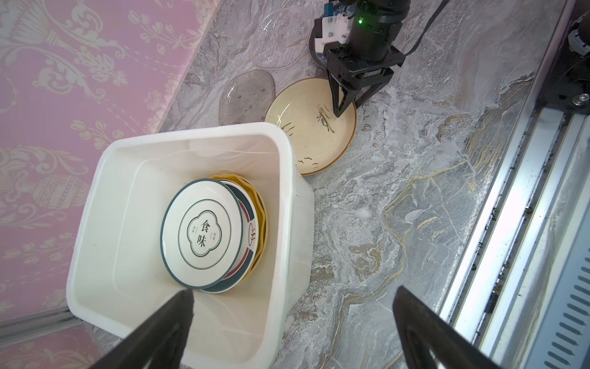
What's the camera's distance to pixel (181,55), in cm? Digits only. 58.6
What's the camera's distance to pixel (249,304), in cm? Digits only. 31.6
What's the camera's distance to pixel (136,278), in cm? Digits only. 34.3
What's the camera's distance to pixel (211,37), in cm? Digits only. 57.5
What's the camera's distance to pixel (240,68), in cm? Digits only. 51.0
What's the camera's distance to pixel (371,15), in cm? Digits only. 23.7
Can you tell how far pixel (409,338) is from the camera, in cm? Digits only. 8.3
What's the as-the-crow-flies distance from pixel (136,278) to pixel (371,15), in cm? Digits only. 49.0
